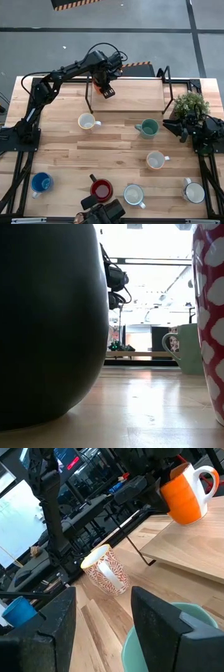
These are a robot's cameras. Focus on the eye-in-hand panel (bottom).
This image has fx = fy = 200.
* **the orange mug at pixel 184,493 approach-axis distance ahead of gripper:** 312mm.
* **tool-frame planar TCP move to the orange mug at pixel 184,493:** Right by 175mm and up by 41mm.
